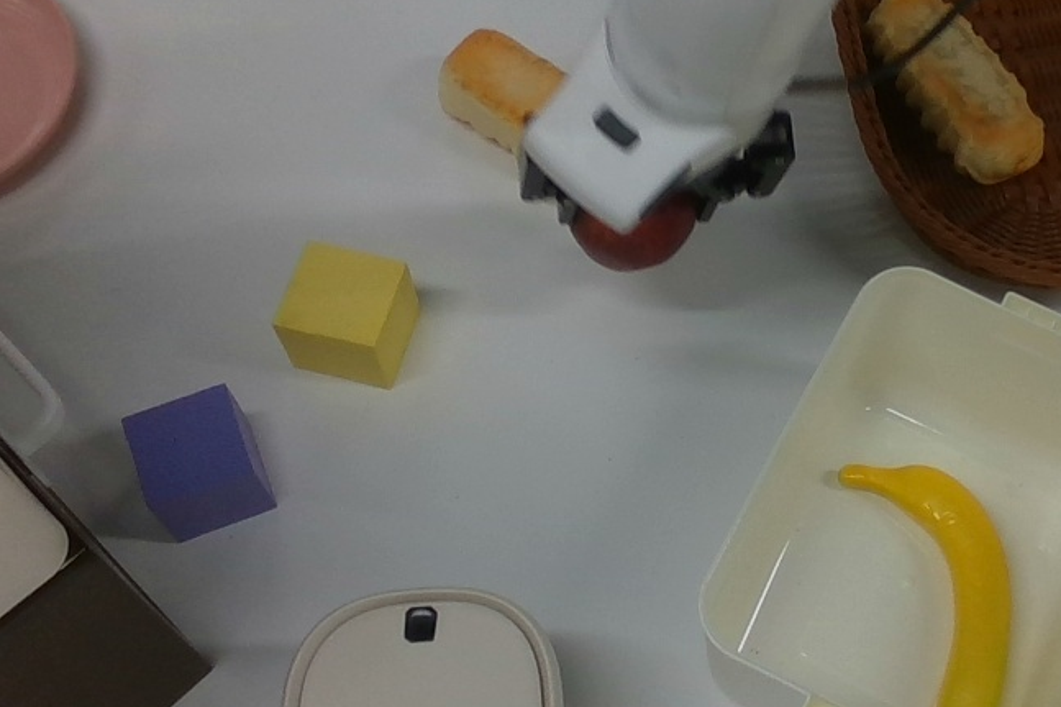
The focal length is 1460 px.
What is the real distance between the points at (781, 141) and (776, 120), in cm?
1.2
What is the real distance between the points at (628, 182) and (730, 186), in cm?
17.9
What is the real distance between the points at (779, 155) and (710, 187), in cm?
4.4
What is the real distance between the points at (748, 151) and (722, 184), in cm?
3.2
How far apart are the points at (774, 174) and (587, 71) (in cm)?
17.6
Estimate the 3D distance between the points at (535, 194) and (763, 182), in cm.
12.4
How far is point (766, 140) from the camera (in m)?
0.765
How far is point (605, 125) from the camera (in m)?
0.639
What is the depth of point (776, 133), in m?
0.767
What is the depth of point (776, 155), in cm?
76.6
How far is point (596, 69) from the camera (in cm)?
63.9
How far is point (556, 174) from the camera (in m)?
0.642
